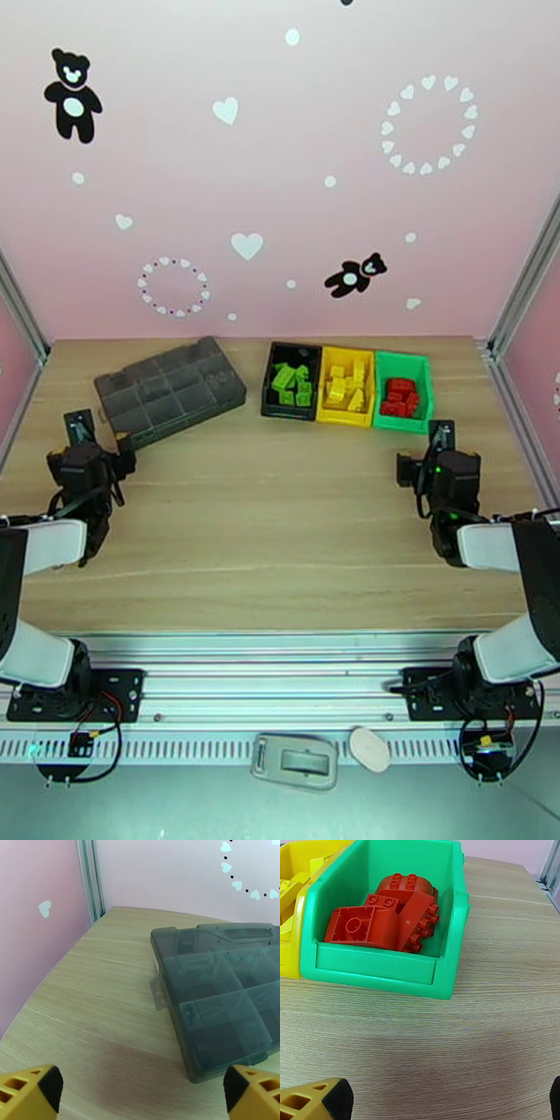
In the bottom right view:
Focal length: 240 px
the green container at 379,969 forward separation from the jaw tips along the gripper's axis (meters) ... 0.084
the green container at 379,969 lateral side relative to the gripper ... left
